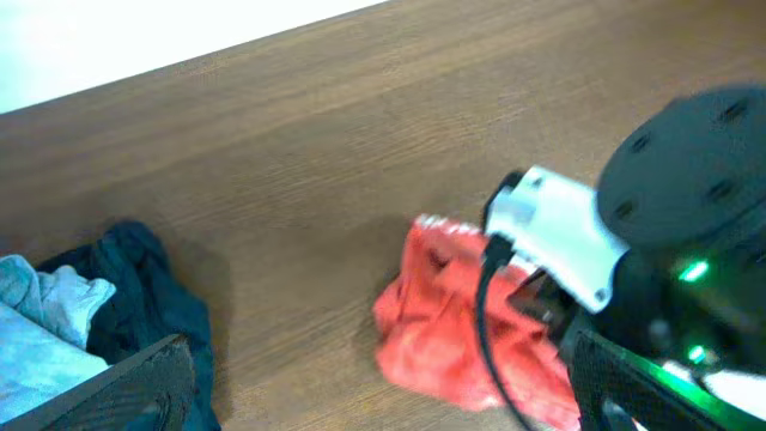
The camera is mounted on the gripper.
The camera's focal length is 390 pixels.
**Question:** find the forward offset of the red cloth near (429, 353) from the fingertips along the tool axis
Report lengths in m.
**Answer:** 0.205 meters.

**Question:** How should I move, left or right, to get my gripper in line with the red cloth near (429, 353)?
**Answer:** Right.

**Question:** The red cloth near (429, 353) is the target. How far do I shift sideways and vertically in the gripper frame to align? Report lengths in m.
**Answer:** 0.043 meters to the right, 0.209 meters down.

